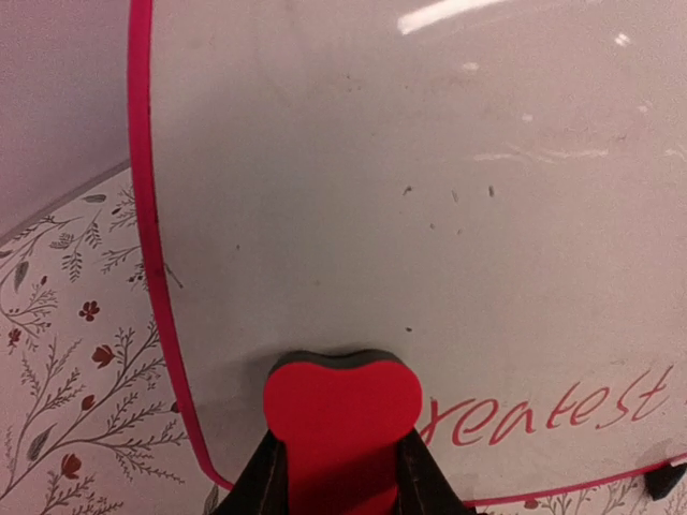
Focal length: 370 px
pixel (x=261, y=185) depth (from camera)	0.08 metres
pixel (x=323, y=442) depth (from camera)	0.08 metres
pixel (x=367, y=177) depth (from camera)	0.08 metres
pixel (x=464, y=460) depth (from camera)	0.12 metres
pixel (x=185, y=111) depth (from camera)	0.07 metres
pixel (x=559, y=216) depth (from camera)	0.08 metres
